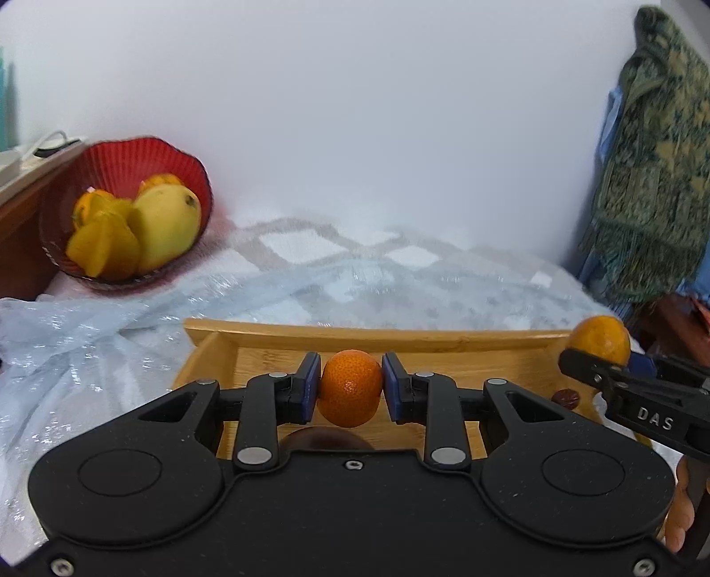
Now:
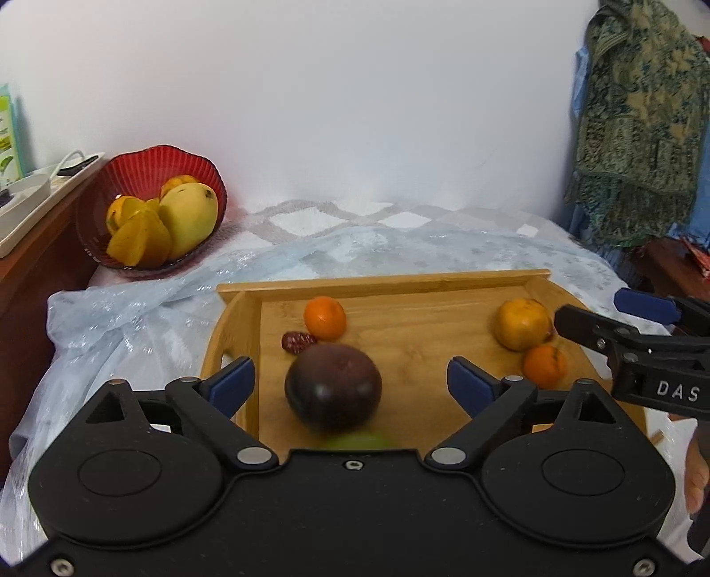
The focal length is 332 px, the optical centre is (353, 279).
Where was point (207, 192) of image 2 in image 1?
[189, 198]
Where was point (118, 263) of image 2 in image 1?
[79, 270]
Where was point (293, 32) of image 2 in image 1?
[314, 27]
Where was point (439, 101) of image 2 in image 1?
[464, 127]
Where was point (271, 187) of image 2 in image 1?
[266, 200]
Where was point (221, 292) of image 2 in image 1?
[189, 329]
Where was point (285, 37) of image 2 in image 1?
[304, 31]
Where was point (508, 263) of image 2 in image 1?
[526, 319]
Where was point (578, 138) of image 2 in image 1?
[601, 184]
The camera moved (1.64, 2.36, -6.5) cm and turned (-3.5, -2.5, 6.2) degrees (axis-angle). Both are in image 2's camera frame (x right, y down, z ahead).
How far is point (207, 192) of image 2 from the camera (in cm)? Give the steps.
Same point in image 1: (189, 198)
Lens distortion: too large to triangulate
Depth ≈ 35.8 cm
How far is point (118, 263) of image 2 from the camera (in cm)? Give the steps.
Same point in image 1: (79, 270)
Lens distortion: too large to triangulate
Depth ≈ 32.2 cm
